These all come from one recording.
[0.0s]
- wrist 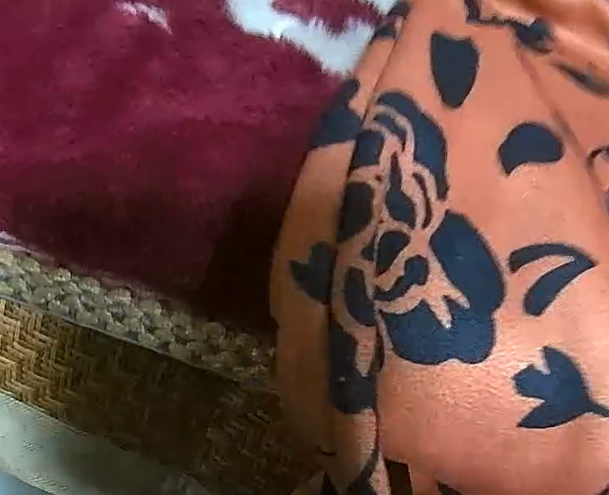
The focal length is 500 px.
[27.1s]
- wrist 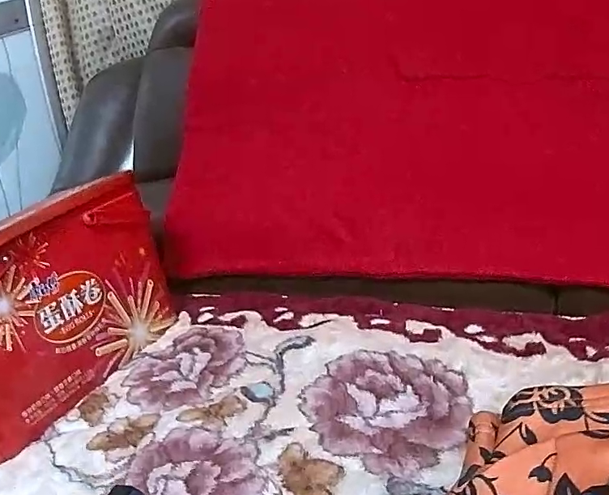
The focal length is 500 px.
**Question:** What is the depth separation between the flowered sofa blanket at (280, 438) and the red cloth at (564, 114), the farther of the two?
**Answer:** Around 160 millimeters.

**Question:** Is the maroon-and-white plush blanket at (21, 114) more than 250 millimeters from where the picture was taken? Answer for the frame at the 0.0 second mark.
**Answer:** No.

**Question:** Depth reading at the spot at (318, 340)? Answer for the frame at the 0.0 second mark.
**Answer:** Around 91 millimeters.

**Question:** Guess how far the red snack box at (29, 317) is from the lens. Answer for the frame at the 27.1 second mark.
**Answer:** Around 442 millimeters.

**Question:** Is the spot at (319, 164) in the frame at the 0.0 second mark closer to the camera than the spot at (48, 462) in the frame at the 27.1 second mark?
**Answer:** Yes.

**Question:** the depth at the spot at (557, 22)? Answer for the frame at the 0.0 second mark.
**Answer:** Around 163 millimeters.

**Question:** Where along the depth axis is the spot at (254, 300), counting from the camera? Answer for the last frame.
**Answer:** Around 614 millimeters.

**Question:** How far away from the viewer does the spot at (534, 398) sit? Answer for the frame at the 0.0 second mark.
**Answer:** Around 96 millimeters.

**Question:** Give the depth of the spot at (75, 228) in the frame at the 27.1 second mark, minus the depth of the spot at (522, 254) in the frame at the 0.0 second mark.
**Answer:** 389 millimeters.

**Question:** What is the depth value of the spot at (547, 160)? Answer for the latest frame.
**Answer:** Around 522 millimeters.

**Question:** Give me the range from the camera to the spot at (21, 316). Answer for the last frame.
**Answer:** Around 433 millimeters.

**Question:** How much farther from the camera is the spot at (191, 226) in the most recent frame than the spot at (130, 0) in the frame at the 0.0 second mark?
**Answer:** 573 millimeters.

